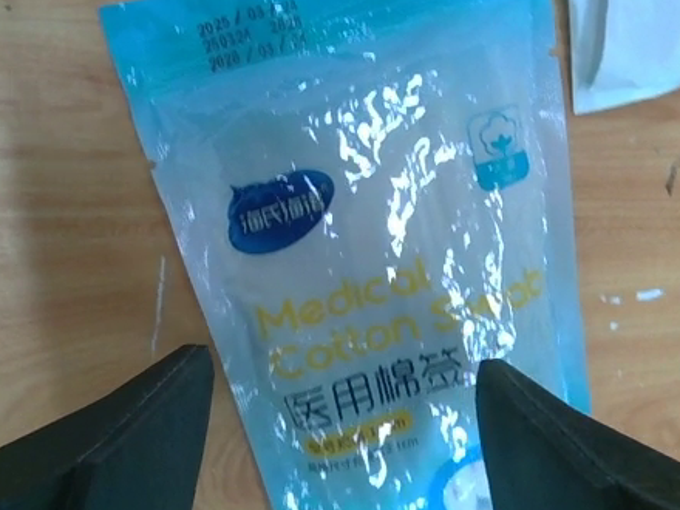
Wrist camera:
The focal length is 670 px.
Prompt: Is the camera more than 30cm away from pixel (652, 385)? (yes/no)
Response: no

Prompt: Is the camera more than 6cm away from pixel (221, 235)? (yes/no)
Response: yes

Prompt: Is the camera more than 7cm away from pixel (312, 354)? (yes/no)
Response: yes

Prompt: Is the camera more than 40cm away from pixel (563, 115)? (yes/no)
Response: no

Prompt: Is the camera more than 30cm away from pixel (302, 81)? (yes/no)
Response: no

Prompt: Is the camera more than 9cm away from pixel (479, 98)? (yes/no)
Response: yes

